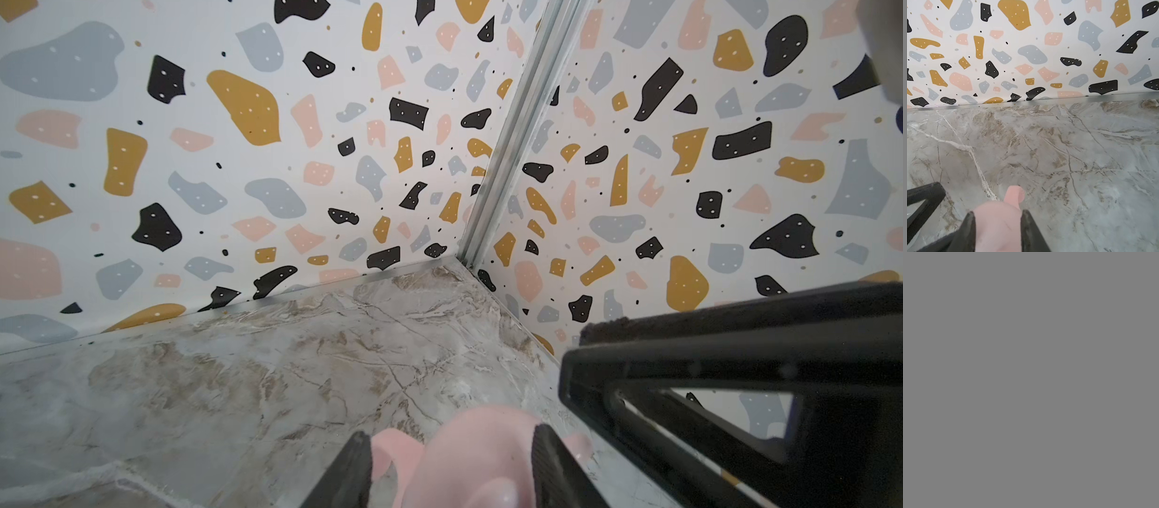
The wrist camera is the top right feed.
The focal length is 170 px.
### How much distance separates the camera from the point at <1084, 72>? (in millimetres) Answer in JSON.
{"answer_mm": 395}

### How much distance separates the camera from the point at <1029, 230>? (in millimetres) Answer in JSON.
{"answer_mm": 80}

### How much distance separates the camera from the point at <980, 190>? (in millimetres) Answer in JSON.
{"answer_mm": 319}

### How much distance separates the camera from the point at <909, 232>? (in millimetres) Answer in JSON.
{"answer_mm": 126}

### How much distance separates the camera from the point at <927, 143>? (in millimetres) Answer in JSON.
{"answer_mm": 389}

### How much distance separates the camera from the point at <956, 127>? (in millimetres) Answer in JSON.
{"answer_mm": 409}

